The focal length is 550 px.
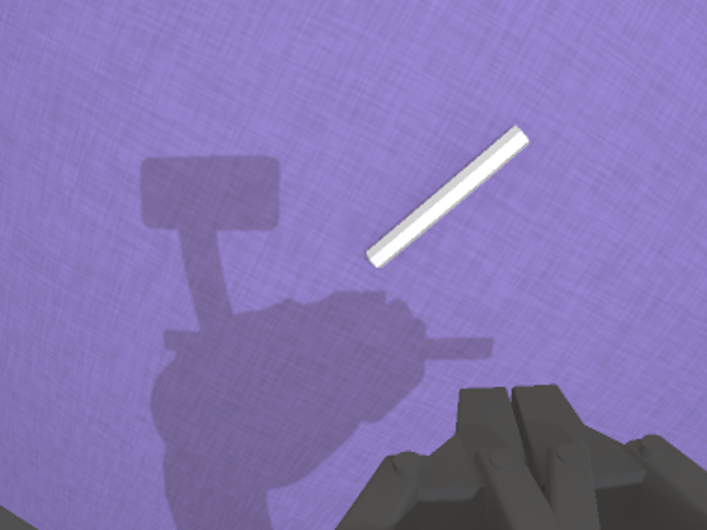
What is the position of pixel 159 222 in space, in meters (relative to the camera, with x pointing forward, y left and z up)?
(0.233, 0.086, 0.018)

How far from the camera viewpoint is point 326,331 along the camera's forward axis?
24.6 centimetres

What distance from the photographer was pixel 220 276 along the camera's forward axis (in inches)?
9.46

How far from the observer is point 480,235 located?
0.221 m

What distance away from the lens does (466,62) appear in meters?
0.195

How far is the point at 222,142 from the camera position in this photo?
0.217m

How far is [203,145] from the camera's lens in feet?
0.715

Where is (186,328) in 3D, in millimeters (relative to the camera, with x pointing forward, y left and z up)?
(253, 79, -31)

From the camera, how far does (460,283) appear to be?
23.1 cm

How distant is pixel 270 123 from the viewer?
0.212m

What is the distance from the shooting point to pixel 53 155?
22.6 centimetres

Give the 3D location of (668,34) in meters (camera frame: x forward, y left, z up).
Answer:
(0.181, -0.127, 0.090)
